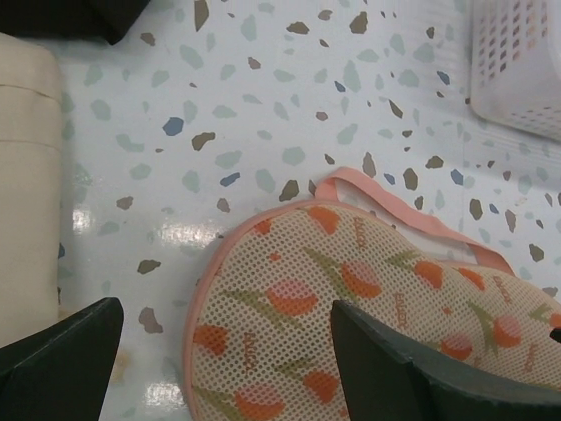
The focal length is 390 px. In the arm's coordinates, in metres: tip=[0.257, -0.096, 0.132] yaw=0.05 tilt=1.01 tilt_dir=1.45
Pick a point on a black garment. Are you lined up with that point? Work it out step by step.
Black garment: pixel (68, 19)
Going straight down, the gripper lands at: (194, 305)
Offset right in the image ≈ -0.078 m
Offset up in the image ≈ 0.165 m
Image right, in the arm's axes = (cos(yaw), sin(yaw)) = (cos(0.05), sin(0.05)) = (0.999, 0.050)
Image up, in the arm's axes = (-sin(yaw), cos(yaw)) = (-0.050, 0.999)
Move = offset right × image right + offset up × image up = -0.078 × (0.999, 0.050) + 0.165 × (-0.050, 0.999) = (-0.086, 0.161) m
New position = tip + move = (0.257, -0.096) + (-0.086, 0.161) = (0.171, 0.065) m
Distance to move = √((-0.086)² + 0.161²) = 0.183 m
Lined up (within 0.02 m)? 0.183 ≥ 0.02, so no
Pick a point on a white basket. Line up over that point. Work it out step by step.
White basket: pixel (517, 35)
Going straight down, the gripper lands at: (194, 305)
Offset right in the image ≈ 0.226 m
Offset up in the image ≈ 0.192 m
Image right, in the arm's axes = (cos(yaw), sin(yaw)) = (cos(0.05), sin(0.05)) = (0.999, 0.050)
Image up, in the arm's axes = (-sin(yaw), cos(yaw)) = (-0.050, 0.999)
Move = offset right × image right + offset up × image up = 0.226 × (0.999, 0.050) + 0.192 × (-0.050, 0.999) = (0.216, 0.203) m
New position = tip + move = (0.257, -0.096) + (0.216, 0.203) = (0.473, 0.107) m
Distance to move = √(0.216² + 0.203²) = 0.296 m
Lined up to begin with (within 0.02 m)? 0.296 ≥ 0.02, so no
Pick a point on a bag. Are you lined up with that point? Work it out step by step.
Bag: pixel (264, 392)
Going straight down, the gripper lands at: (194, 305)
Offset right in the image ≈ 0.041 m
Offset up in the image ≈ -0.050 m
Image right, in the arm's axes = (cos(yaw), sin(yaw)) = (cos(0.05), sin(0.05)) = (0.999, 0.050)
Image up, in the arm's axes = (-sin(yaw), cos(yaw)) = (-0.050, 0.999)
Move = offset right × image right + offset up × image up = 0.041 × (0.999, 0.050) + (-0.050) × (-0.050, 0.999) = (0.043, -0.048) m
New position = tip + move = (0.257, -0.096) + (0.043, -0.048) = (0.300, -0.144) m
Distance to move = √(0.043² + (-0.048)²) = 0.064 m
Lined up (within 0.02 m)? 0.064 ≥ 0.02, so no
